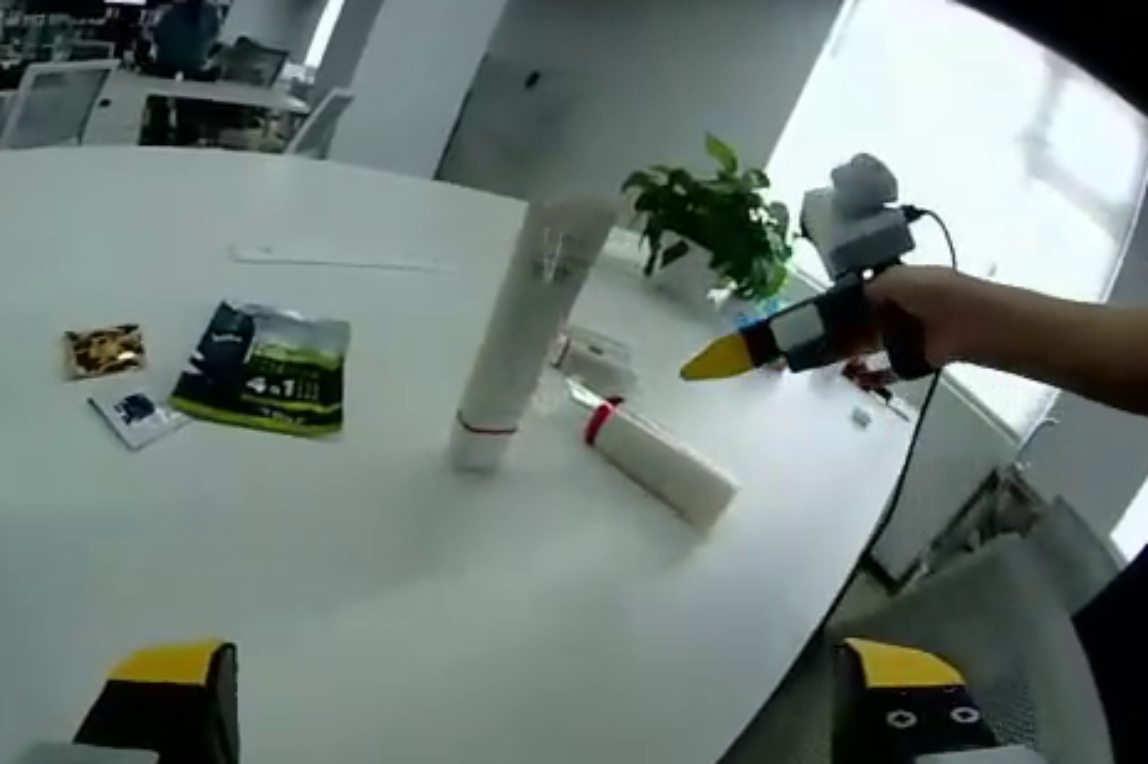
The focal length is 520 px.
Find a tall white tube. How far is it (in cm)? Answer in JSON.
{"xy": [510, 330], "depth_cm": 29.3}
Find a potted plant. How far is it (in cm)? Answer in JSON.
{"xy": [716, 218], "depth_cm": 96.0}
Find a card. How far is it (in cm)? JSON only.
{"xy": [134, 414], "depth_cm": 24.6}
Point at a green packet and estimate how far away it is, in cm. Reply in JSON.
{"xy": [270, 367], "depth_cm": 33.7}
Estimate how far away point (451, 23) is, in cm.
234.2
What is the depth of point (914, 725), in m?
0.061
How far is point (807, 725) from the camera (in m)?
0.247
